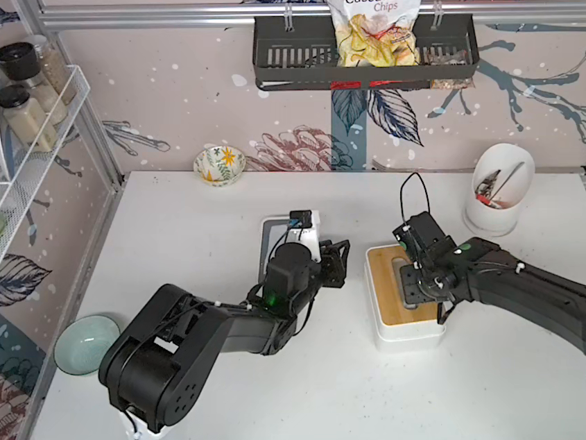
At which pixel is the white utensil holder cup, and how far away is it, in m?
(503, 177), 1.057 m
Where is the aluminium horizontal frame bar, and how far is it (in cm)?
(553, 12), 96.1 cm
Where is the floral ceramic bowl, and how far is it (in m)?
(218, 165), 1.223 m
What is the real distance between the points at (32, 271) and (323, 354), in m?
0.57
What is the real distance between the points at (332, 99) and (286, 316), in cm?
56.1
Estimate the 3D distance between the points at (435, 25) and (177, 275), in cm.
71.0
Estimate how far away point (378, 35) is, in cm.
87.0
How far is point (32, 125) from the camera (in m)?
0.78
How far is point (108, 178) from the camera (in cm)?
123.7
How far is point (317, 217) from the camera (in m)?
0.87
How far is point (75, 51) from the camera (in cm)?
100.8
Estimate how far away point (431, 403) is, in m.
0.88
